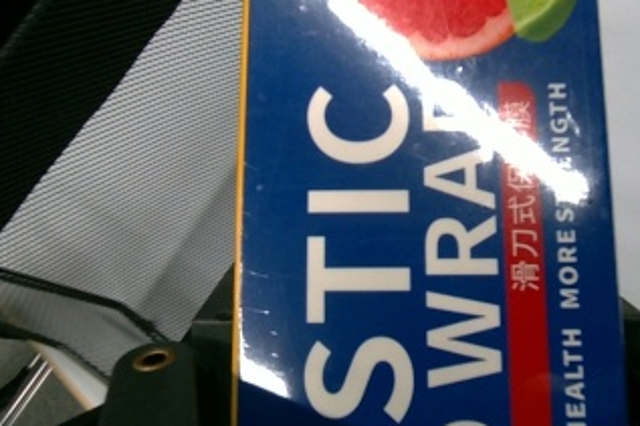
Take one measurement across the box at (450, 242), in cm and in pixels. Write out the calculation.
Real span ≈ 5.6 cm
Opposite edges: (237, 242), (614, 242)
Apparent span = 614 − 237 = 377 px
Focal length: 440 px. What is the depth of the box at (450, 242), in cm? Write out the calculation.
Distance = focal length × real span ÷ apparent span = 440 × 5.6 ÷ 377 = 6.5 cm
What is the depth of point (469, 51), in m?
0.068
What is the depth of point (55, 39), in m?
0.232
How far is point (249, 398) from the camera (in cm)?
6.5
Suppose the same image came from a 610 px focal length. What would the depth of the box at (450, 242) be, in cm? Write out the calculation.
Distance = focal length × real span ÷ apparent span = 610 × 5.6 ÷ 377 = 9.1 cm
